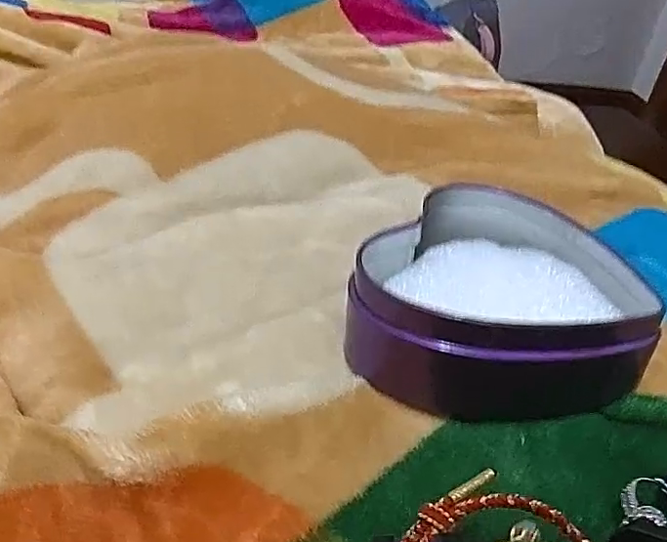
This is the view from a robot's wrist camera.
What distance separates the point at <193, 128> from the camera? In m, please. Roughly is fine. 0.28 m
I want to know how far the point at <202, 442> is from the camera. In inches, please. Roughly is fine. 6 in
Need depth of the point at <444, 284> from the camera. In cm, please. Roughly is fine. 20 cm
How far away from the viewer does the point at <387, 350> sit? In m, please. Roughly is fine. 0.17 m
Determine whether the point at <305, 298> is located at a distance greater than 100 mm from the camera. Yes
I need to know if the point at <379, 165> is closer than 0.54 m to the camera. Yes
